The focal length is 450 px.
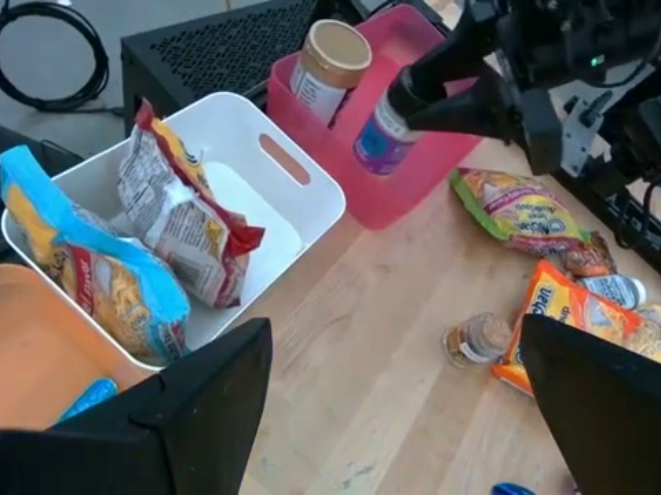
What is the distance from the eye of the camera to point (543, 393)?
9.3 centimetres

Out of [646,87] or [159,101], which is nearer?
[646,87]

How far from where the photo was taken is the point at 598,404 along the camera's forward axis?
75 mm

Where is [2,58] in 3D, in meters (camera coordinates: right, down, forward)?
(-0.919, -0.531, 1.289)

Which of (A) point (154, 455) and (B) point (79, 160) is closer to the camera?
(A) point (154, 455)

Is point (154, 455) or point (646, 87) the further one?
point (646, 87)

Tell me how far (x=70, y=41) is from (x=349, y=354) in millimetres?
1483

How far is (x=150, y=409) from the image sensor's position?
6.4cm

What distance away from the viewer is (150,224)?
0.276m

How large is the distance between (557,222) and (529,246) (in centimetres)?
5.6

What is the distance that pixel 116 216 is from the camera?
34.8cm

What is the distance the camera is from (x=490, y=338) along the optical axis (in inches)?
14.87

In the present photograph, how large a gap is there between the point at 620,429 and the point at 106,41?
175.3 centimetres

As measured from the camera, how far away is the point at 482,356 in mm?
393

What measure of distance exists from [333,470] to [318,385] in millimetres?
65

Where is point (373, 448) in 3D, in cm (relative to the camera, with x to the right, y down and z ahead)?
(3.5, 16.3, 35.5)

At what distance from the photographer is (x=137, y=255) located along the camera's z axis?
0.231 metres

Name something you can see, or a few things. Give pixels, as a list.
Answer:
- pink plastic bin (382, 173)
